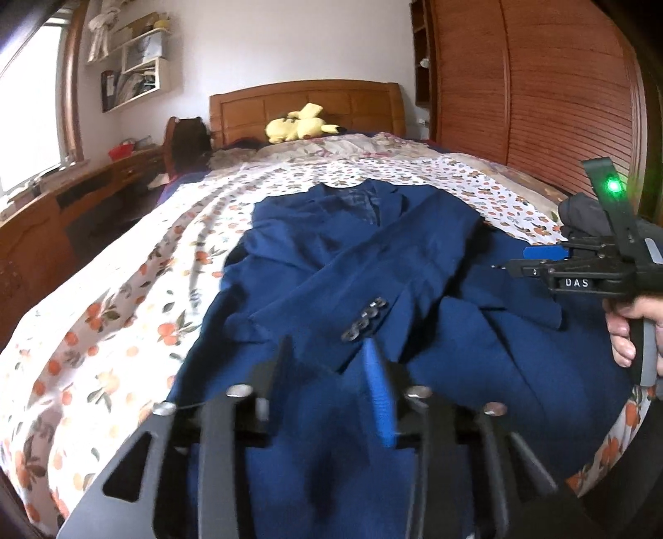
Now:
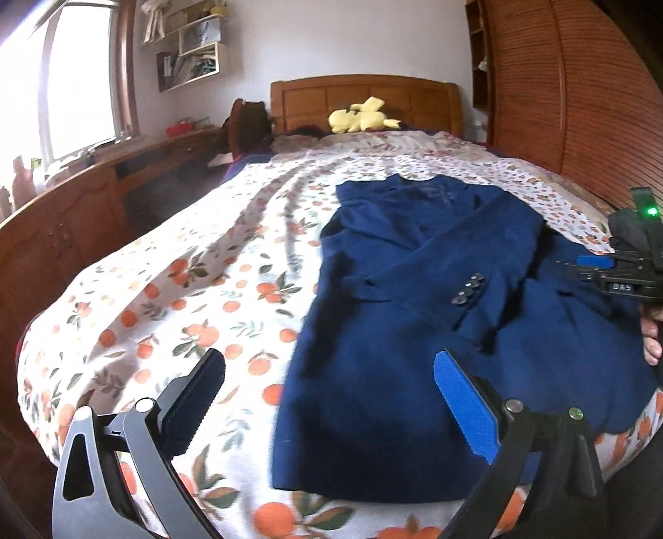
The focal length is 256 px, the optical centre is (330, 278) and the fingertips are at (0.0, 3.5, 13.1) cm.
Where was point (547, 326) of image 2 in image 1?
[468, 355]
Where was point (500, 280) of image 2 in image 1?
[407, 304]
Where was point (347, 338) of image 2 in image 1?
[219, 388]
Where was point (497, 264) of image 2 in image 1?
[408, 283]
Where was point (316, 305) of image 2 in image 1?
[191, 354]
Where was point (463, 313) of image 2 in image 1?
[353, 351]
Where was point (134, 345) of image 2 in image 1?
[59, 393]
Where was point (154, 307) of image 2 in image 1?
[74, 354]
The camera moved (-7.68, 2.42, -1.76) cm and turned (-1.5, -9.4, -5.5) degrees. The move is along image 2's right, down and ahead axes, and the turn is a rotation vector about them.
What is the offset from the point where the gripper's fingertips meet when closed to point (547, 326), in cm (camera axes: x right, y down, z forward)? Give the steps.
Same point in image 1: (468, 355)
Lens distortion: noticeable, but triangulation still works here
Without the rotation = (468, 355) rotated by (1.5, 9.4, 5.5) degrees = (517, 372)
Parallax in y = 372 - 326 = 46 px
Pixels from centre = 372 - 278 = 94 px
Depth = (focal length * move down - pixels from centre * move ahead) / parallax = (256 * 2.42 - 94 * (-1.76)) / 46 = (619.52 - (-165.44)) / 46 = 784.96 / 46 = 17.1 cm
Right of the camera: about 20.2 cm
Down from the camera: about 4.4 cm
Offset = (right, down, depth) - fingertips = (20.2, 4.4, 17.1) - (0.0, 3.5, 13.1) = (20.2, 0.9, 4.0) cm
If I closed now, would that point be between the fingertips? no
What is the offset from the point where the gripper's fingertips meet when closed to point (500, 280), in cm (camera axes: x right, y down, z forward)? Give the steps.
Same point in image 1: (407, 304)
Lens distortion: too large to triangulate
Depth by eye: about 22.5 cm
Right of the camera: about 17.8 cm
Down from the camera: about 0.2 cm
Offset = (right, down, depth) - fingertips = (17.8, 0.2, 22.5) - (0.0, 3.5, 13.1) = (17.8, -3.3, 9.4) cm
If I closed now, would that point be between the fingertips? no
